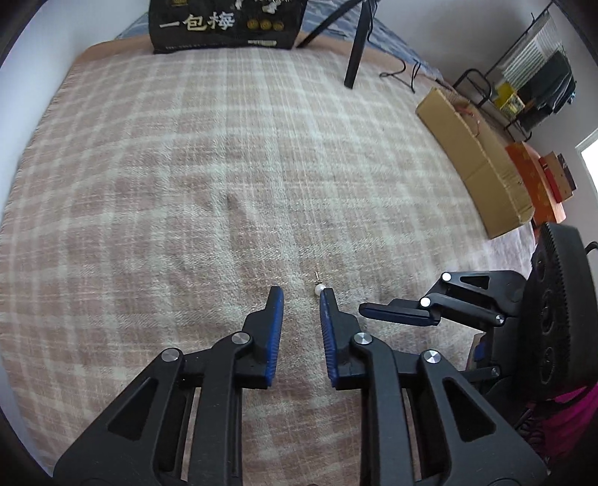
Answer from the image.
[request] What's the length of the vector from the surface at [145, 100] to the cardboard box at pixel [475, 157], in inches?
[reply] 16.8 inches.
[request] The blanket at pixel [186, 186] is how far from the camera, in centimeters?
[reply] 16.3 centimeters.
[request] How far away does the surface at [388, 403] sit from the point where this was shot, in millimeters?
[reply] 47 millimeters.
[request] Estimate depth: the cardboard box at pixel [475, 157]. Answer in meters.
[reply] 0.245 meters.
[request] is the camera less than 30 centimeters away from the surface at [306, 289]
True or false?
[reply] True.
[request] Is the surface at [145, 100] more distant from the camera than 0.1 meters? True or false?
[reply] True.
